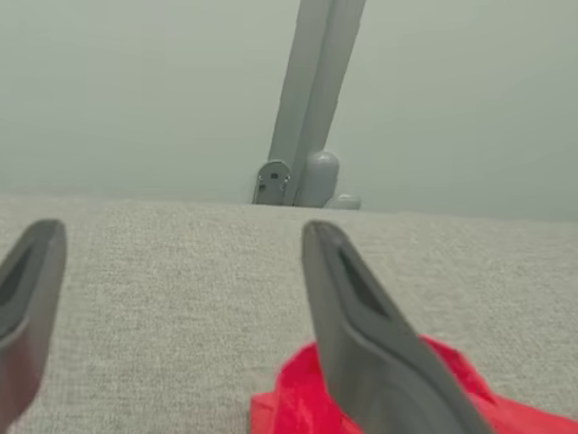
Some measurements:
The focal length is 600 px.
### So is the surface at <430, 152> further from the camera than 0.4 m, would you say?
yes

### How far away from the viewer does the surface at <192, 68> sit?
About 58.4 cm.

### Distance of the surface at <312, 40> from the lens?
Around 60.5 cm.

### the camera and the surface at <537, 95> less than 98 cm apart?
yes

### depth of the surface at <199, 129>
62.6 cm or so.

